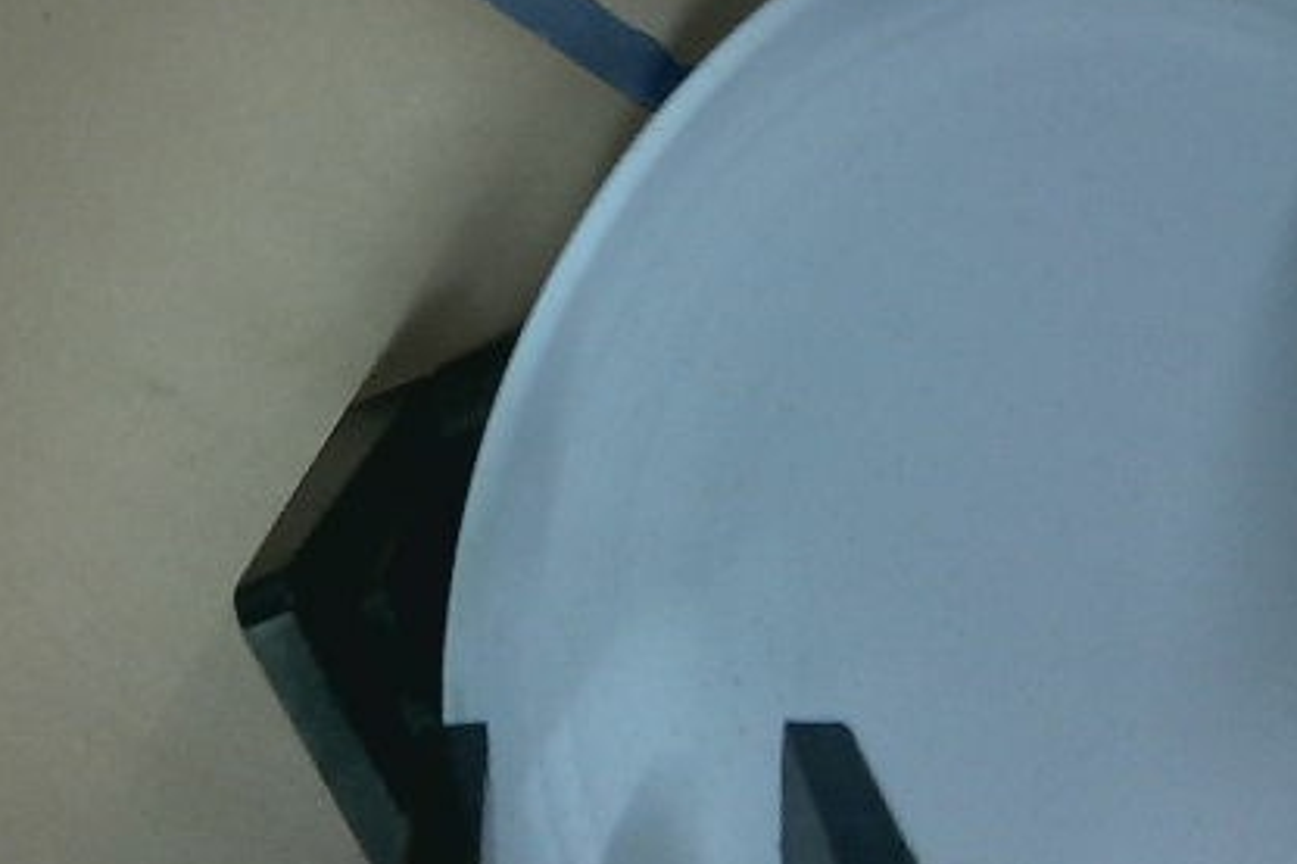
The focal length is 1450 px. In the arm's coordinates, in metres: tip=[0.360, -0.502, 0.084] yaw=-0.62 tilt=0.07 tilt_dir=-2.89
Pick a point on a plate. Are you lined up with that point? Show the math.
Plate: at (1008, 388)
Where the gripper would land: (631, 723)
Offset right in the image ≈ 0.051 m
Offset up in the image ≈ 0.037 m
Image right, in the arm's axes = (cos(yaw), sin(yaw)) = (cos(-0.62), sin(-0.62)) = (0.814, -0.581)
Image up, in the arm's axes = (-sin(yaw), cos(yaw)) = (0.581, 0.814)
Move = offset right * image right + offset up * image up = 0.051 * (0.814, -0.581) + 0.037 * (0.581, 0.814) = (0.063, 0.000) m
Target = tip + move = (0.360, -0.502) + (0.063, 0.000) = (0.423, -0.502) m
Distance to move = sqrt(0.063^2 + 0.000^2) = 0.063 m
Lined up (within 0.02 m)? 0.063 >= 0.02, so no
